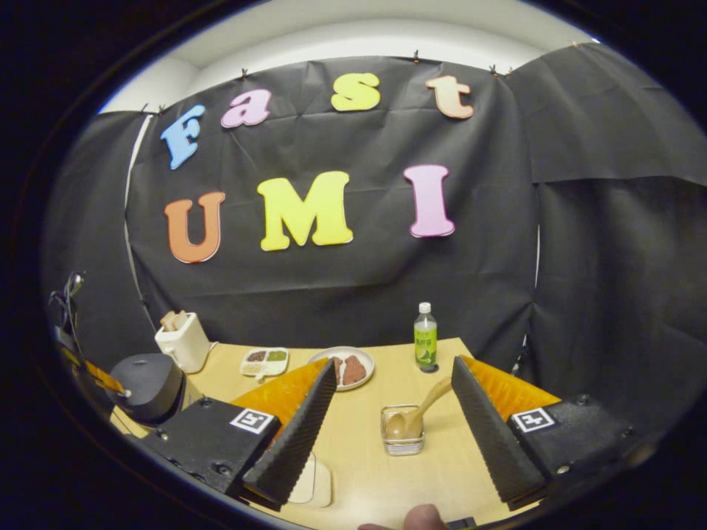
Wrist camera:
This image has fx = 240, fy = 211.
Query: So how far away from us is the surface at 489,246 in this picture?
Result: ~0.784 meters
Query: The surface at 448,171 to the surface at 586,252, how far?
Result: ~0.617 meters
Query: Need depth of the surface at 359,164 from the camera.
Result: ~0.791 meters
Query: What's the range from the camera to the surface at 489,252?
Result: ~0.786 meters
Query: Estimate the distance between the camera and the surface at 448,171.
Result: ~0.757 meters
